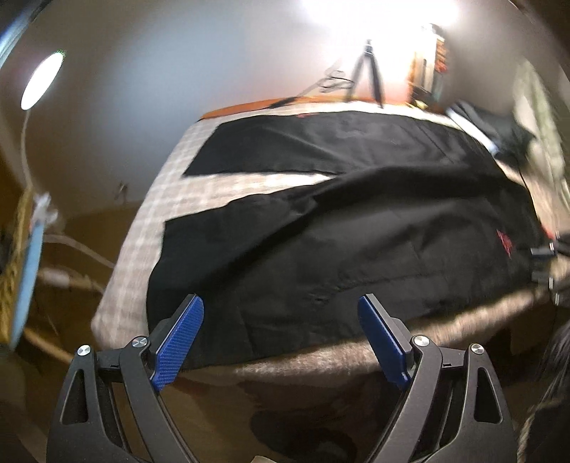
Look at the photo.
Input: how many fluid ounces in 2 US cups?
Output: 16 fluid ounces
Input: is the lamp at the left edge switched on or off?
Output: The lamp on the left is switched on.
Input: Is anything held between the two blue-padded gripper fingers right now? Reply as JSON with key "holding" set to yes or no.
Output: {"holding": "no"}
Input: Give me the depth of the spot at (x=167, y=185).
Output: About 33.5 cm
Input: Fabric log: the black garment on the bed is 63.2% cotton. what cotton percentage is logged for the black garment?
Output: The black garment is logged as 63.2% cotton.
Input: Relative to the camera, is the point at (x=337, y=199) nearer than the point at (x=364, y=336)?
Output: No
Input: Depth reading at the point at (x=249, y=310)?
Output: About 18.3 cm
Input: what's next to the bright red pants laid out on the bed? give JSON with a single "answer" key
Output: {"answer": "The pants laid out there are black, not red."}
